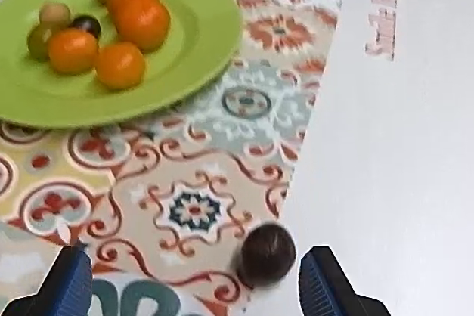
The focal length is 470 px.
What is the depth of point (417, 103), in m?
0.302
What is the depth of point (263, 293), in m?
0.209
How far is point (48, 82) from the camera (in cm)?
32.1
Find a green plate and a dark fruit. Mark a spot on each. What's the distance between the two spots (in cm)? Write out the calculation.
Green plate: at (19, 89), depth ≈ 30.6 cm
Dark fruit: at (266, 252), depth ≈ 20.2 cm
Difference across the image ≈ 17.5 cm
Depth difference = 30.6 - 20.2 = 10.4 cm
Total distance = √(difference across the image² + depth difference²) = √(17.5² + 10.4²) = 20.4 cm
